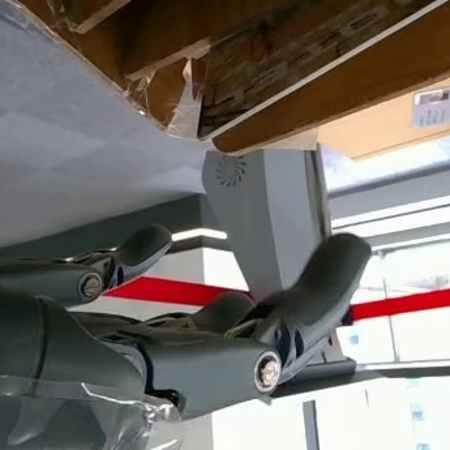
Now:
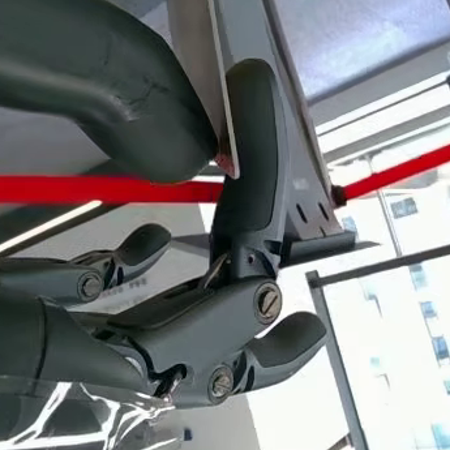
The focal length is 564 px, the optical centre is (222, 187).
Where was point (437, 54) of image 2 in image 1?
out of view
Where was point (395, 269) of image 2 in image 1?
[392, 379]
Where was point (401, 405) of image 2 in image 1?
out of view
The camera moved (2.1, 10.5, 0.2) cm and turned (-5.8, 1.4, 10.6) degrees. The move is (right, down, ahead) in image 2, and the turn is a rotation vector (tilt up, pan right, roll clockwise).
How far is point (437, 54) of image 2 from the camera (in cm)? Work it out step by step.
Same point in image 1: out of view, so can't triangulate
Depth ≈ 334.5 cm
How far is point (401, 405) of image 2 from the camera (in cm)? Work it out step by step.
Same point in image 1: out of view, so can't triangulate
Depth ≈ 380.8 cm
